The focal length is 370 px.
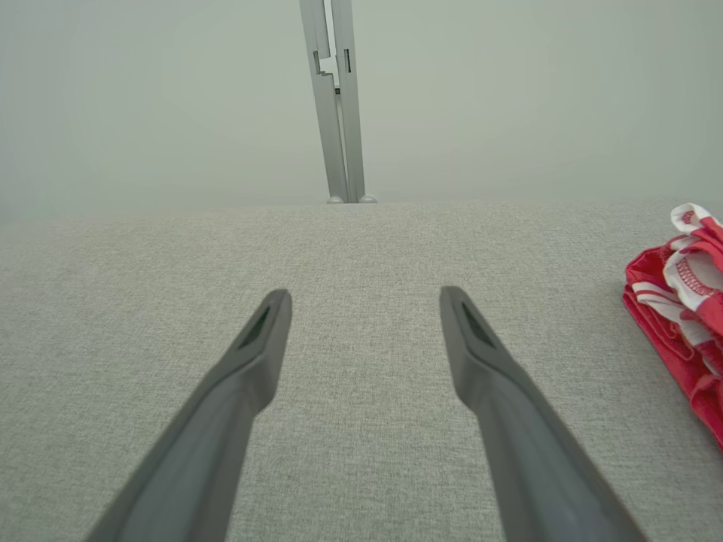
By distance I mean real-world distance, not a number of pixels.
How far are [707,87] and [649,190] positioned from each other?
179mm

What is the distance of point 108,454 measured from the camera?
0.689ft

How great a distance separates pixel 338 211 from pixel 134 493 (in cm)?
40.6

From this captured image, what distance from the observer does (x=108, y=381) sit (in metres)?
0.25

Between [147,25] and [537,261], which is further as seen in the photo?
[147,25]

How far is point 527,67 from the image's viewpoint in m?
0.60

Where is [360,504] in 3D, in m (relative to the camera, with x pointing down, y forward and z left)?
(0.116, 0.184, 0.001)

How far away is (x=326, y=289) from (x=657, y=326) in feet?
0.77

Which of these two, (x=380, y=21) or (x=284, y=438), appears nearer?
(x=284, y=438)

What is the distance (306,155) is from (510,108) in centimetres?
37.8

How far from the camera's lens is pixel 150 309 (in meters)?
0.30

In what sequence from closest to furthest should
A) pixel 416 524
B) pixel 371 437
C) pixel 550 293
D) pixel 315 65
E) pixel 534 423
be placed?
1. pixel 534 423
2. pixel 416 524
3. pixel 371 437
4. pixel 550 293
5. pixel 315 65

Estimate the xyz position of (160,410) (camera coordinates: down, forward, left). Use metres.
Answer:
(0.088, 0.230, 0.127)

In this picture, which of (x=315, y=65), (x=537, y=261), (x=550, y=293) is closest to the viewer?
(x=550, y=293)

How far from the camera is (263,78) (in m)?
0.66

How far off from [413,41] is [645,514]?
647 mm

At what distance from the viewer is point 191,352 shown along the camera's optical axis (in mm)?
264

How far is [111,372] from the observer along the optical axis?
0.839ft

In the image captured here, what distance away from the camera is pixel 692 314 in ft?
0.70

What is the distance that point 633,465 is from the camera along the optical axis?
0.620ft

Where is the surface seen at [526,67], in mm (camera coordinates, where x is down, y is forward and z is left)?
(-328, 598, -265)

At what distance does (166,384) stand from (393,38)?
1.976 ft

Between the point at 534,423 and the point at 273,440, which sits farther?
the point at 273,440
